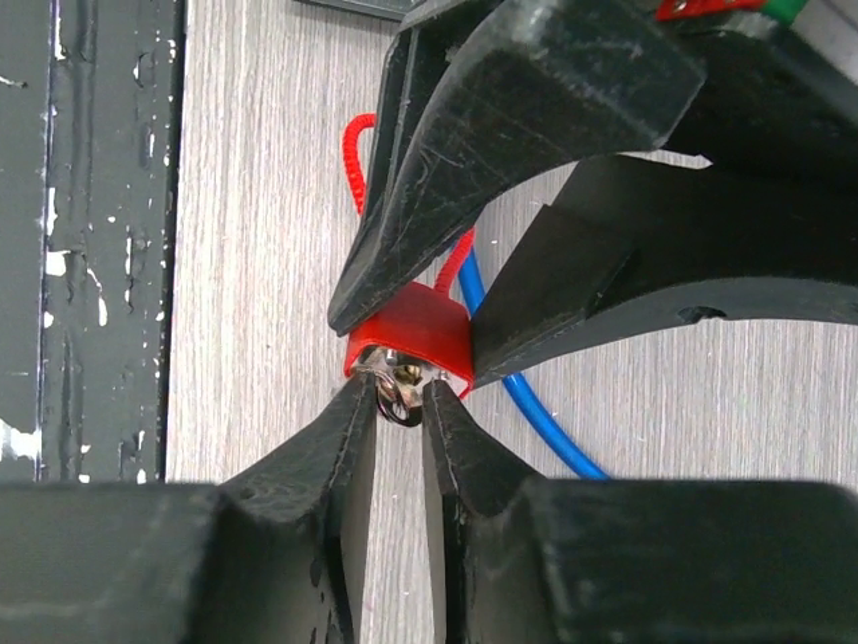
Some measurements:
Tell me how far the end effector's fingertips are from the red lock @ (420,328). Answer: 18 mm.
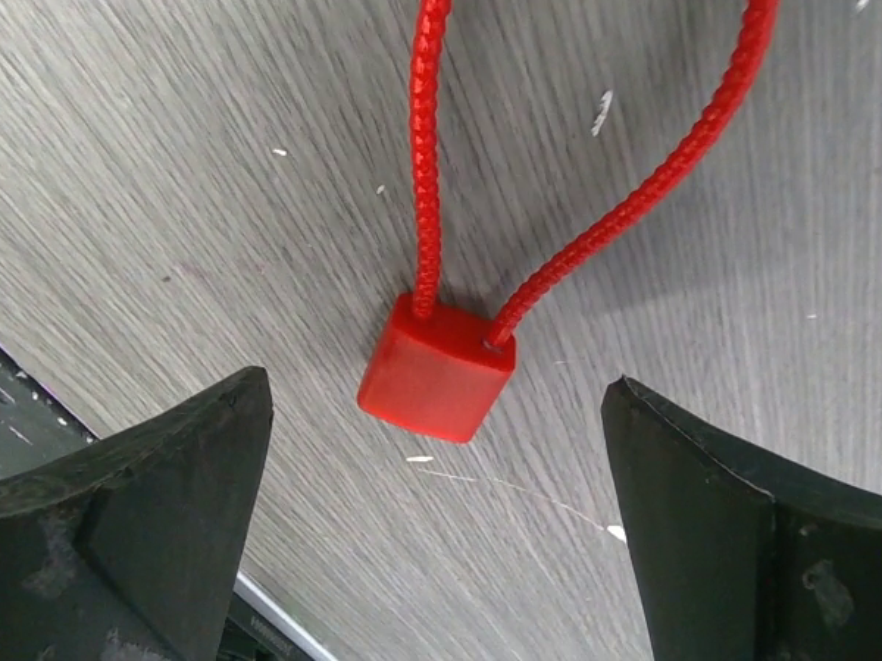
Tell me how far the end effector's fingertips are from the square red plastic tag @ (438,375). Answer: 11 mm.
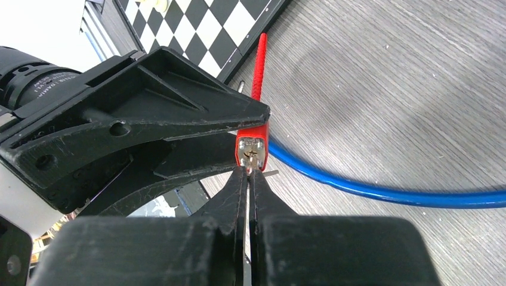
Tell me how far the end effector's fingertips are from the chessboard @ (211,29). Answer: 242 mm.
